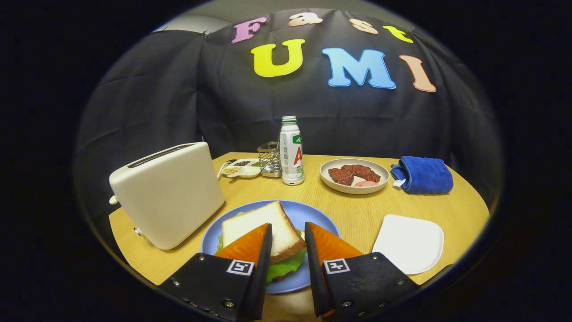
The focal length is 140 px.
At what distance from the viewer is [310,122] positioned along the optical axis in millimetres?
683

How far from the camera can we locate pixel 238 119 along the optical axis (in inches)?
29.56

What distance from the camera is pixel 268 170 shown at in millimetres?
462

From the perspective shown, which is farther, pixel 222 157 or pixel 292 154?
pixel 222 157

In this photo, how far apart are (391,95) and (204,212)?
894mm

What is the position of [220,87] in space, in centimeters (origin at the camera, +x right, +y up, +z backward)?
(-42.9, 53.0, -69.2)

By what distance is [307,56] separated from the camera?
547 mm

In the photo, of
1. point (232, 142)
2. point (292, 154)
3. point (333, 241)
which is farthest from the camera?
point (232, 142)

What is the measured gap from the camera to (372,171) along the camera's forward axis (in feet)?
1.329

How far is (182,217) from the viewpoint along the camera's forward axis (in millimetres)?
183

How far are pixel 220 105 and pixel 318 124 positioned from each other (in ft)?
1.952

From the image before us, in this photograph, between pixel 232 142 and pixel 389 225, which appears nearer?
pixel 389 225

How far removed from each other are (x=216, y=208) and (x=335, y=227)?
25.3 cm

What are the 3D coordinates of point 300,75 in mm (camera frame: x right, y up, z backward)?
(50, 507, -603)

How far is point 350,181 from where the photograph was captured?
0.372 m

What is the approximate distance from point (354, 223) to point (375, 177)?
20.2 centimetres

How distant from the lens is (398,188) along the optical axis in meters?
0.323

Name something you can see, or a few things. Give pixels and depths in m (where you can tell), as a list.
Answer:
- blue plate (313, 214): 0.244 m
- white bottle (291, 152): 0.373 m
- counter (357, 210): 0.276 m
- leafy greens (286, 264)
- white tray (409, 243)
- toaster (167, 192)
